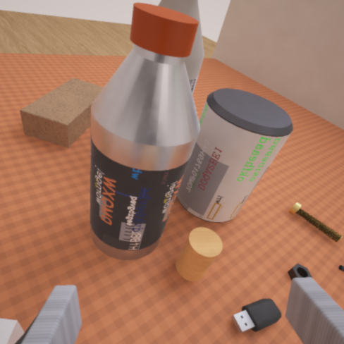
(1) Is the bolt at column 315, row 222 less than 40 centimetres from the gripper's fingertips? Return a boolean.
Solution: true
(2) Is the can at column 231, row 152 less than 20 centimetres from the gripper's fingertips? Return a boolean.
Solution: true
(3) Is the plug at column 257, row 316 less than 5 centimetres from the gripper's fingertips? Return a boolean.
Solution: false
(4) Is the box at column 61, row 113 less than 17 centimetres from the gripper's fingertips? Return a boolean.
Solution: false
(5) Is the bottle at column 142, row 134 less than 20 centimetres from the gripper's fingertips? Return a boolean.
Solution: true
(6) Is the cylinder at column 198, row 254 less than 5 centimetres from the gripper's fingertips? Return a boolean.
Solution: false
